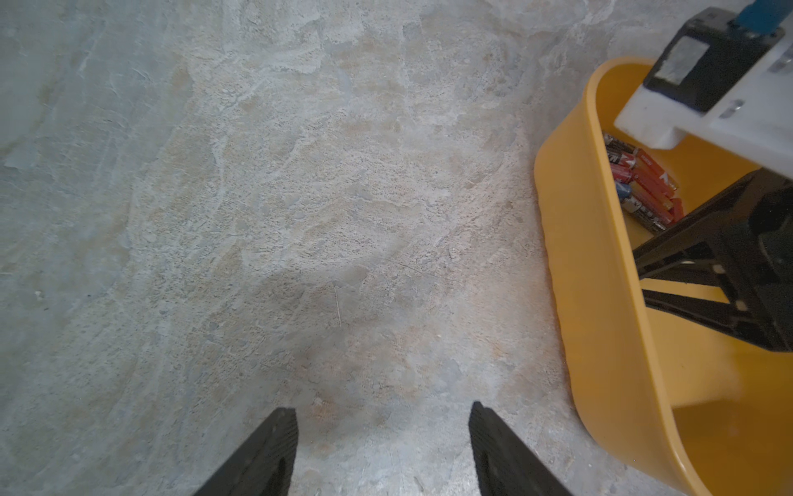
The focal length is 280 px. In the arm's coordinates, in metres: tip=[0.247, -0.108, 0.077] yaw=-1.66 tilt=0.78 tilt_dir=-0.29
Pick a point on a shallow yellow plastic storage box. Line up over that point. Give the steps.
Shallow yellow plastic storage box: at (684, 397)
Going straight down, the gripper lands at: (365, 387)
Gap right in the picture ≈ 0.222 m
Gap up in the picture ≈ -0.011 m
Picture right, in the arm's axes = (cos(yaw), sin(yaw)) = (cos(-1.66), sin(-1.66)) = (-0.089, -0.996)
Picture up, in the arm's axes = (-sin(yaw), cos(yaw)) = (0.996, -0.089)
Move = gap right × picture right + gap up × picture up = 0.222 × (-0.089, -0.996) + (-0.011) × (0.996, -0.089) = (-0.031, -0.220) m
Target = tip + move = (0.247, -0.108) + (-0.031, -0.220) = (0.216, -0.328) m
Length of the move = √((-0.031)² + (-0.220)²) = 0.222 m
Lined up already (within 0.02 m)? 0.222 ≥ 0.02, so no
